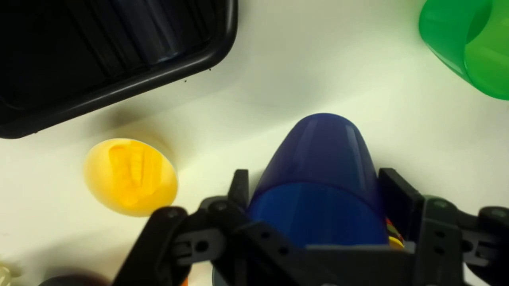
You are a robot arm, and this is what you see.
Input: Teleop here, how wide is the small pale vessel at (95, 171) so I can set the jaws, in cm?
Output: 8.2 centimetres, roughly.
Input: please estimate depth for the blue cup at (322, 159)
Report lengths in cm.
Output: 14.6 centimetres from the camera.
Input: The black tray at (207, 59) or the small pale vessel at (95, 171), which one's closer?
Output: The black tray is closer.
